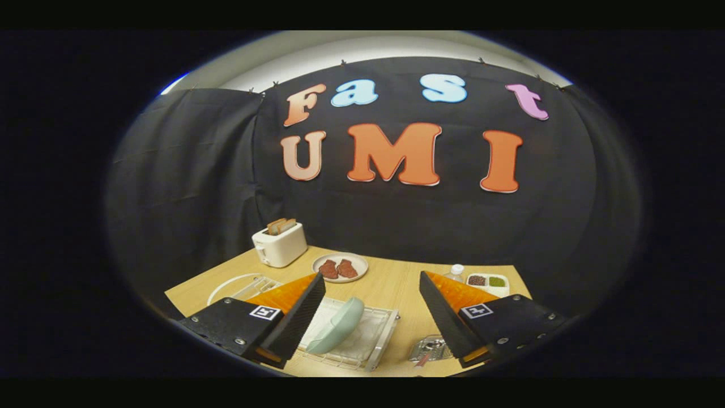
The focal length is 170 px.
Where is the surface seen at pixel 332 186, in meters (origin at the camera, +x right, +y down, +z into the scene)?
(-0.124, -0.124, 0.677)

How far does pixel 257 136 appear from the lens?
744 millimetres

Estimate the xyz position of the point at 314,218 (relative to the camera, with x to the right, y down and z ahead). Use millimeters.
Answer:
(-225, 11, 761)

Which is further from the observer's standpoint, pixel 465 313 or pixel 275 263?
pixel 275 263

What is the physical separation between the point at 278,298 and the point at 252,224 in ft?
3.182

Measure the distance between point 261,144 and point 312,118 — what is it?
35.9 cm

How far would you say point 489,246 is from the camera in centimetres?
51.2

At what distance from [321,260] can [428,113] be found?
700mm

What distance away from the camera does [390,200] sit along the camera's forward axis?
0.609 m

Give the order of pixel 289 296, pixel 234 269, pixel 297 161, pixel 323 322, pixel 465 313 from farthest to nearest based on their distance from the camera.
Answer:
pixel 297 161
pixel 234 269
pixel 323 322
pixel 289 296
pixel 465 313

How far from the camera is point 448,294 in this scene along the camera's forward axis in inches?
3.70

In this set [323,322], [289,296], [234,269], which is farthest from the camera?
[234,269]

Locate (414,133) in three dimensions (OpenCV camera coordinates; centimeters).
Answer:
(18.2, -28.9, 51.1)

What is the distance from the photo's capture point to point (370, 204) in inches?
25.22

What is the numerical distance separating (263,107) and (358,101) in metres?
0.594

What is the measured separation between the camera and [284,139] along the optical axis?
2.312 feet

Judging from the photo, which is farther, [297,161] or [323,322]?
[297,161]

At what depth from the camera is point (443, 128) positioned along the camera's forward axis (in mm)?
473

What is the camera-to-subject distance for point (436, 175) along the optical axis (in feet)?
1.720

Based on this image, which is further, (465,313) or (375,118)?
(375,118)

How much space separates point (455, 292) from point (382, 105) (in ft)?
2.064

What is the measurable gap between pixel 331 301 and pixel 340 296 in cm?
4.4

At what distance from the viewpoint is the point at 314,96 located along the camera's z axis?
0.601 m
